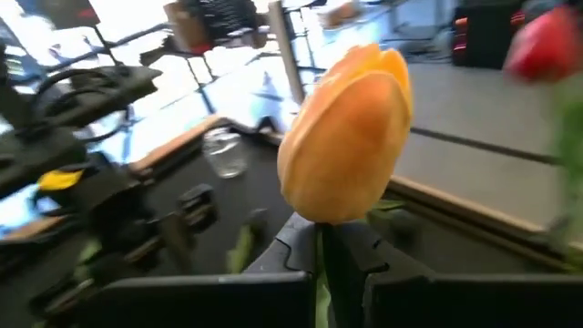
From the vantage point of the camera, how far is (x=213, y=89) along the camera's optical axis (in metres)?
3.61

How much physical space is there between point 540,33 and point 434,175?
5.411 ft

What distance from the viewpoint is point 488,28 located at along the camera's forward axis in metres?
2.33

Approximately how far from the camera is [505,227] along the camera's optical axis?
1.256ft

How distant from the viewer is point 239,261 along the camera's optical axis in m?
0.46

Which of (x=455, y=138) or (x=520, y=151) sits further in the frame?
(x=455, y=138)

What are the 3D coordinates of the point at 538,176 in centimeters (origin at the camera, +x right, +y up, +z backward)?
(123.9, -6.6, -150.4)

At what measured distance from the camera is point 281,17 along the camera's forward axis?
2.34 metres

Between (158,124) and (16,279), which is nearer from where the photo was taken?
(16,279)

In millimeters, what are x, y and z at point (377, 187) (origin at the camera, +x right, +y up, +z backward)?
(24, -7, -87)

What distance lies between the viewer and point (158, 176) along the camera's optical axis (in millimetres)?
739

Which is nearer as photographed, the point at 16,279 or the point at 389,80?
the point at 389,80

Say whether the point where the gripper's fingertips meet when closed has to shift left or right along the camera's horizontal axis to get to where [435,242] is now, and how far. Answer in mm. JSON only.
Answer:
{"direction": "right", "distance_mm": 180}

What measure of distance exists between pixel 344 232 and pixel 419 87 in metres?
2.74

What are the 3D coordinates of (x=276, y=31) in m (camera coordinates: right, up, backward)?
(-0.168, 1.070, -2.394)

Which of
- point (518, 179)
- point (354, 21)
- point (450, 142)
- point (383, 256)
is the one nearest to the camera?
point (383, 256)

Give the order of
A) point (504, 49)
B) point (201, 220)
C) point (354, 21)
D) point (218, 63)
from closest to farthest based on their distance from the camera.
1. point (201, 220)
2. point (504, 49)
3. point (218, 63)
4. point (354, 21)

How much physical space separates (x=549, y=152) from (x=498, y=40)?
46.94 inches

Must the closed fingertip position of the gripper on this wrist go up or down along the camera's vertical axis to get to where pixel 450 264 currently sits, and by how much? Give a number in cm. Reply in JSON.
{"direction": "down", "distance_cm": 11.1}

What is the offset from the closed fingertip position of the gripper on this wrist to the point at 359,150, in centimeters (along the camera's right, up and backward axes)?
(0.6, 2.2, 2.9)

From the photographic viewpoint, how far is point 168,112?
10.237 ft

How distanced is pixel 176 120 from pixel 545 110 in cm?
299.8

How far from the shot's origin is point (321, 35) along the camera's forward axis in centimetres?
412.6

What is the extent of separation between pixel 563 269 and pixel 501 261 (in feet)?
0.19

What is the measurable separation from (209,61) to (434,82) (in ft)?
8.25

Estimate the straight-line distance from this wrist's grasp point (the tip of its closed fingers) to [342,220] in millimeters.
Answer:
23

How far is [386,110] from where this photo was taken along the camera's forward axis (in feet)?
0.25
